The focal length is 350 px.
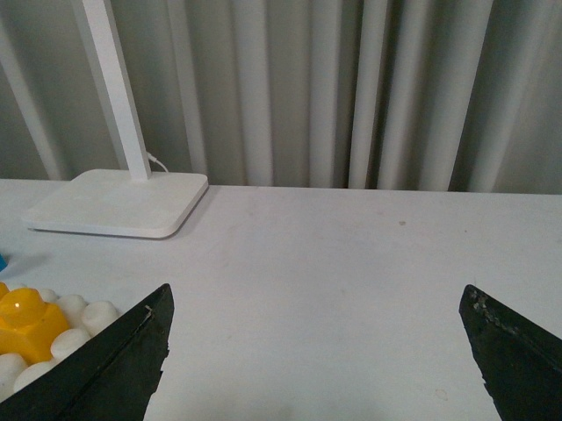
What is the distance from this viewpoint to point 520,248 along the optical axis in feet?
1.311

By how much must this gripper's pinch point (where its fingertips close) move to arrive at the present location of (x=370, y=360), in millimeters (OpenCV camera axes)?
(63, 94, 178)

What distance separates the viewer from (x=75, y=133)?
61.5 cm

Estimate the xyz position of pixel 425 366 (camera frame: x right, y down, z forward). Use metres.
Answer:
(0.113, 0.119, 0.272)

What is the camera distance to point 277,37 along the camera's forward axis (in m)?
0.491

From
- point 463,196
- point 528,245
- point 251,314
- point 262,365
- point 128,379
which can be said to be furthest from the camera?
point 463,196

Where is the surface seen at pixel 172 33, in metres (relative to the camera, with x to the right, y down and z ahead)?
(-0.152, -0.254, 0.486)

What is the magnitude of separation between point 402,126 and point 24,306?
478 millimetres

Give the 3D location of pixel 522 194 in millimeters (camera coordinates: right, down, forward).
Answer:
(361, -31, 519)

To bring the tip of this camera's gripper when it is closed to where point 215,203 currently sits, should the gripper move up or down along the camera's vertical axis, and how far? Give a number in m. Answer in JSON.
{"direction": "up", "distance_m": 0.039}

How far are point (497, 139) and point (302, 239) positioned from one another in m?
0.311

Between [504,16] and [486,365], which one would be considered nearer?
[486,365]

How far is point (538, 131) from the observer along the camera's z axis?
0.504 metres

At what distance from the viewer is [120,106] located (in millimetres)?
479

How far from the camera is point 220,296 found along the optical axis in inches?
13.72

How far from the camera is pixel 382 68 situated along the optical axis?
1.575 feet

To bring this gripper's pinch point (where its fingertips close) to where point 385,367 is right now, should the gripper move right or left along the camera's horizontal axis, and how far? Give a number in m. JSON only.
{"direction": "right", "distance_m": 0.073}

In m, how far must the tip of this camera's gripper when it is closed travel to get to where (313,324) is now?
0.226

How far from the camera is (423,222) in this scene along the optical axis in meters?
0.457

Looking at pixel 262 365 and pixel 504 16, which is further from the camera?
pixel 504 16

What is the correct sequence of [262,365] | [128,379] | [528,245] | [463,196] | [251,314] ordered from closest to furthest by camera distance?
[128,379], [262,365], [251,314], [528,245], [463,196]

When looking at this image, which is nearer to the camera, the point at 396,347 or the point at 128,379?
the point at 128,379

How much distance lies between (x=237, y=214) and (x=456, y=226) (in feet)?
0.949

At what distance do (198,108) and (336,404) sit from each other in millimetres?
455

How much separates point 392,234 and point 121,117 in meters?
0.399

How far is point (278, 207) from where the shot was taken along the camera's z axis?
1.660 ft

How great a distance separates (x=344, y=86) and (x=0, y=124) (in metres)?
0.598
